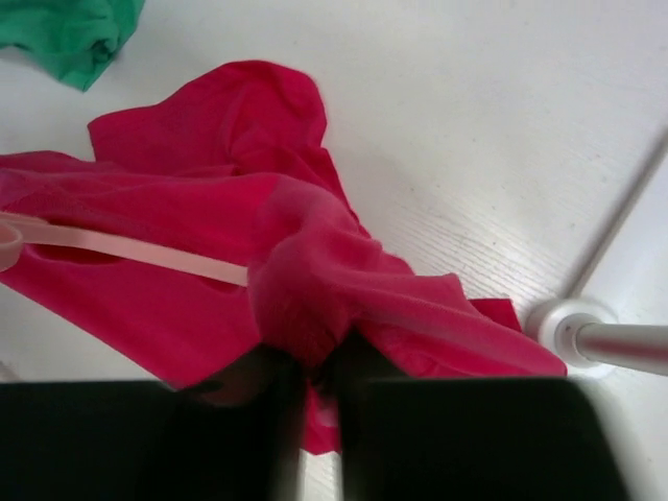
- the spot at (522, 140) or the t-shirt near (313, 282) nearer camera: The t-shirt near (313, 282)
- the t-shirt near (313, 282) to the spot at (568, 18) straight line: 35.7 cm
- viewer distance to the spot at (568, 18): 33.4 cm
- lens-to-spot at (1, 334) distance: 34.4 cm
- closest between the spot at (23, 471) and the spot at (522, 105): The spot at (23, 471)
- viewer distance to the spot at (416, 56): 34.2 cm
